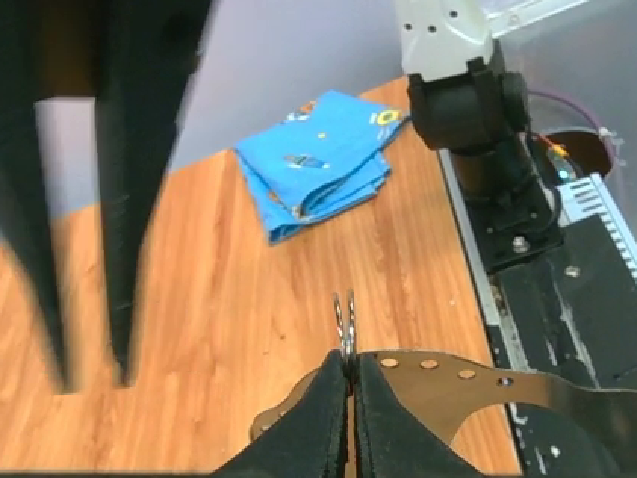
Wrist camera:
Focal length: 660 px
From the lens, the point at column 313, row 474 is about 0.078 m away.
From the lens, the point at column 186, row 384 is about 0.606 m away.
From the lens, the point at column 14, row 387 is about 0.719 m away.
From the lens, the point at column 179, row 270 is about 0.733 m away.
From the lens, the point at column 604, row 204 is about 0.539 m away.
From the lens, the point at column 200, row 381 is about 0.601 m away.
